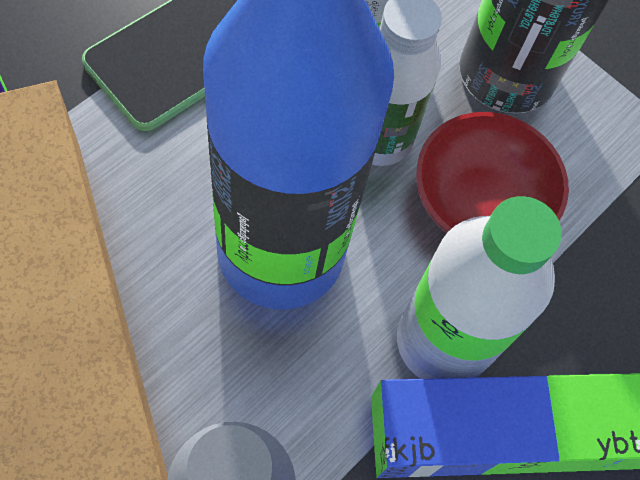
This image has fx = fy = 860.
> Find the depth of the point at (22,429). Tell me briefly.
About 15.3 inches from the camera.
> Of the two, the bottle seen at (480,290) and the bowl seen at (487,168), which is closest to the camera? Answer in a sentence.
That would be the bottle.
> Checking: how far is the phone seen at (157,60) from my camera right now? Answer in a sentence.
Its depth is about 21.6 inches.
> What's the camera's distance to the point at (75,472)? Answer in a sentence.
The depth is 15.1 inches.
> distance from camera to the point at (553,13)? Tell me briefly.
18.4 inches, roughly.
